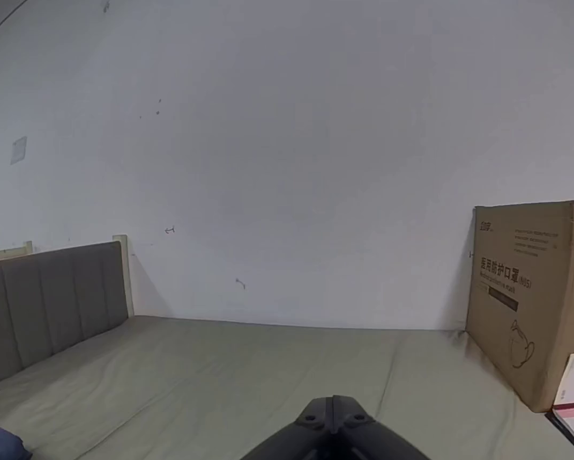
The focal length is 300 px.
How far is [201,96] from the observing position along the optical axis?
1.25 m

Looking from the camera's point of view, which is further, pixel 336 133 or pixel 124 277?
pixel 124 277

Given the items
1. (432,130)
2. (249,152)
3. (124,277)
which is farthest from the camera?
(124,277)

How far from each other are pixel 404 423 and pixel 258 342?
1.974 ft

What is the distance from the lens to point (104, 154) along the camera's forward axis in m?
1.38

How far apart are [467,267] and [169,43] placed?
1.70 meters

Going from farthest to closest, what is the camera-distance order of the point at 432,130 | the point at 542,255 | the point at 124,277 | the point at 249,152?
the point at 124,277 > the point at 249,152 > the point at 432,130 > the point at 542,255

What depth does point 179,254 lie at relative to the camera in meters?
1.29

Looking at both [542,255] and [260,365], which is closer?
[542,255]

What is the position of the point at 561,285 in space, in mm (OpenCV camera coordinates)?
(581, 97, 459)

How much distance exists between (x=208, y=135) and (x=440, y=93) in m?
0.96

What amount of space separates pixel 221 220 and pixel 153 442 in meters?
0.90

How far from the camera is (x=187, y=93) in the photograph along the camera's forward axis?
49.93 inches

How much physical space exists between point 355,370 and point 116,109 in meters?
1.59

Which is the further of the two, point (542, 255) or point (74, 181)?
point (74, 181)

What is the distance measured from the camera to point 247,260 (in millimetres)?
1227

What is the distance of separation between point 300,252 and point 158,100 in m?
0.98

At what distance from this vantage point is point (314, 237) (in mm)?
1167

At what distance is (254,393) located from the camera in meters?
0.67

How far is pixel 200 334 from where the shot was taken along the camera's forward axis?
1.08m

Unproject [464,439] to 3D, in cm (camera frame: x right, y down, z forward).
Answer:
(33.8, 40.2, 42.1)

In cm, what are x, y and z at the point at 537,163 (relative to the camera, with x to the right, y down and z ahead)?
(101.1, -32.1, 95.7)

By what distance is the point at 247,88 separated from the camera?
1.21 metres
